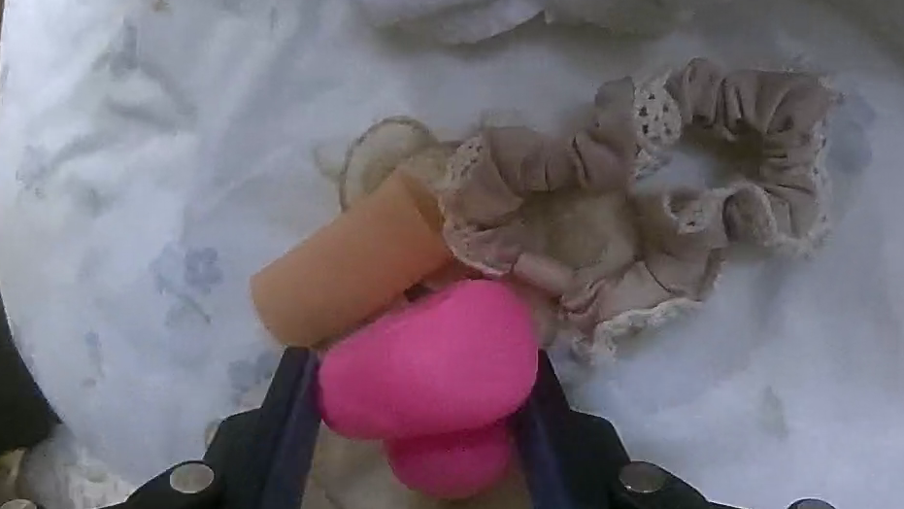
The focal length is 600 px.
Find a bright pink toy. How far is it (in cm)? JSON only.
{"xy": [433, 369], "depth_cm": 10.1}
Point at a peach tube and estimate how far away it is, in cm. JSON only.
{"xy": [346, 262], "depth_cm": 13.8}
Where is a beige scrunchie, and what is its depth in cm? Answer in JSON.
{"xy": [715, 165], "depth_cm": 10.0}
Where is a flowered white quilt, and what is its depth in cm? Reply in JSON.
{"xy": [860, 418], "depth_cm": 9.3}
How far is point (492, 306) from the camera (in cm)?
10.9
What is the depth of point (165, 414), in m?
0.181
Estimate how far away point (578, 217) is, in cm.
11.6
